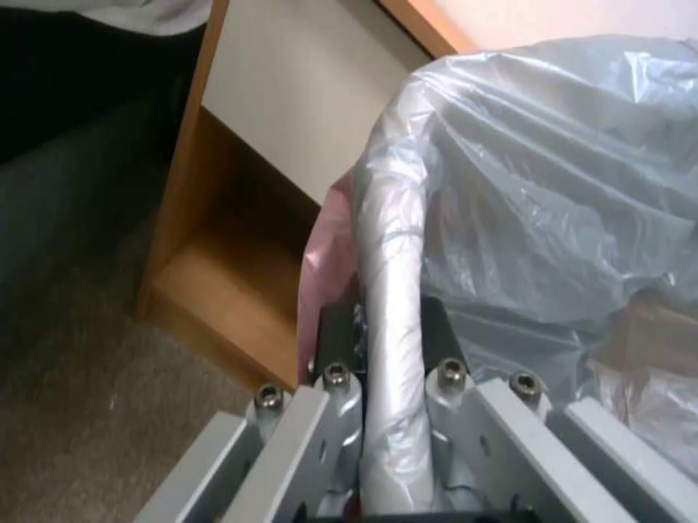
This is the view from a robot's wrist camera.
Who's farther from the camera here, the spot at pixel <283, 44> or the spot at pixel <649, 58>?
the spot at pixel <283, 44>
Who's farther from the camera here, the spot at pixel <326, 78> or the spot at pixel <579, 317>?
the spot at pixel <326, 78>
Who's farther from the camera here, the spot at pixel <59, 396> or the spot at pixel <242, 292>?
the spot at pixel <242, 292>
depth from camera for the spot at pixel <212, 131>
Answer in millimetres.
416 mm
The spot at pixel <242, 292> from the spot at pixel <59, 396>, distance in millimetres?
239 mm
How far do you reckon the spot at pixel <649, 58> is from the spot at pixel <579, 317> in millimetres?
88 mm
